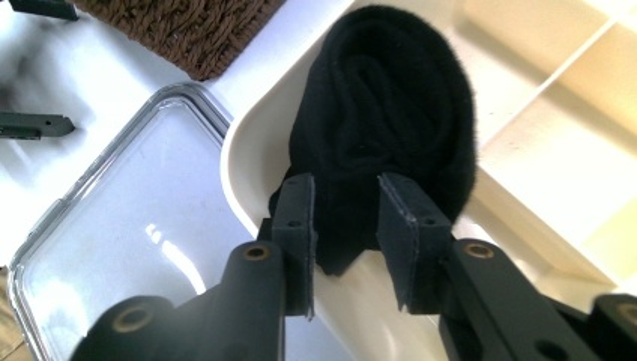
In this photo, of point (169, 151) and the rolled black sock at (383, 113), the more distant one is point (169, 151).
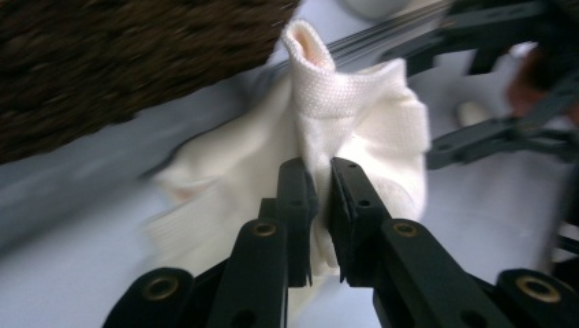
In this photo, of point (297, 312) and point (74, 245), the more distant one is point (297, 312).
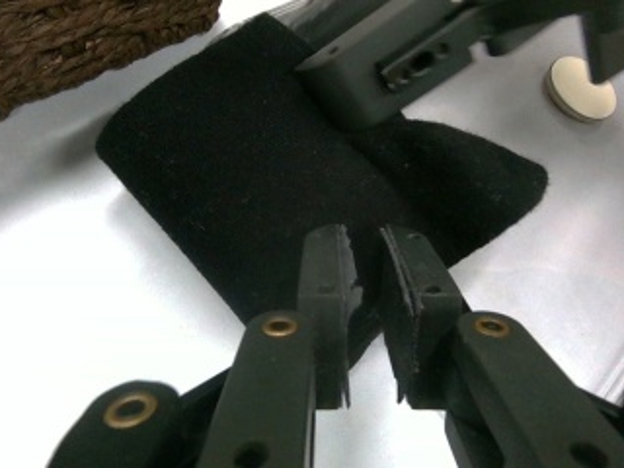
In this photo, of point (506, 108) and point (293, 65), the more distant one is point (506, 108).
